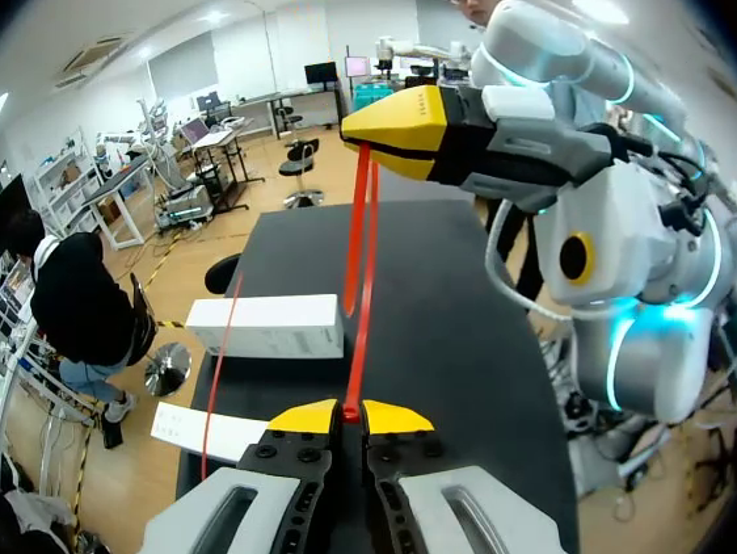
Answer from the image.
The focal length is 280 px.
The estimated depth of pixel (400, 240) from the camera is 0.7 metres.
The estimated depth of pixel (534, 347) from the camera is 0.5 metres.
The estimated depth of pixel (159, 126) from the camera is 2.3 metres.
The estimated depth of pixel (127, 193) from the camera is 3.4 metres.
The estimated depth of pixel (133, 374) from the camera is 1.2 metres.
